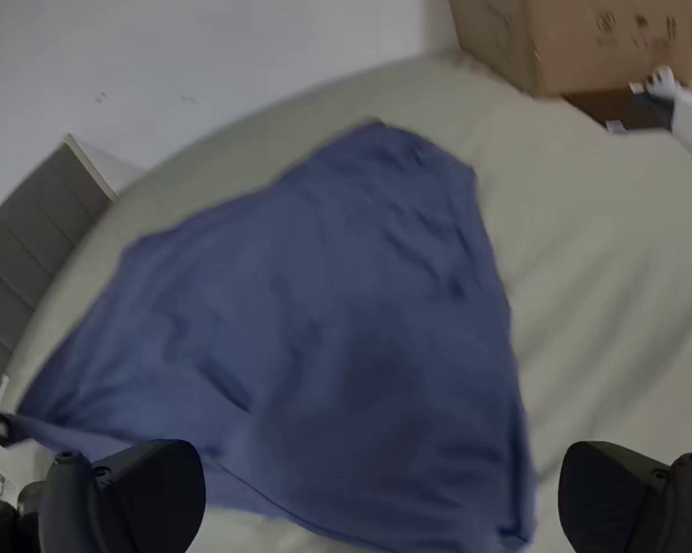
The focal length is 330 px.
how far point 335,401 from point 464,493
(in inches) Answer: 4.5 inches
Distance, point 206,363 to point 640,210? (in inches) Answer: 18.4 inches
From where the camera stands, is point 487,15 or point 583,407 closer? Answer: Point 583,407
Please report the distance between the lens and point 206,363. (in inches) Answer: 12.2 inches
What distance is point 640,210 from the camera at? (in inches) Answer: 9.5 inches
